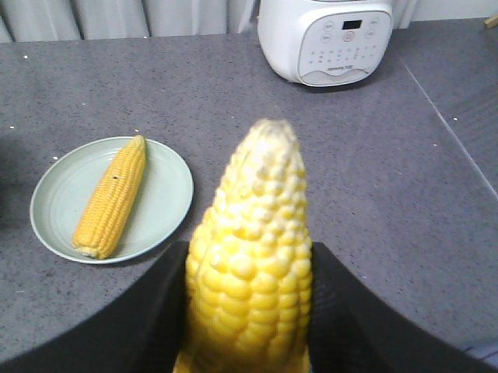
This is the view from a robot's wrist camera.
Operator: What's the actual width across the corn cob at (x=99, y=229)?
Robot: ~5 centimeters
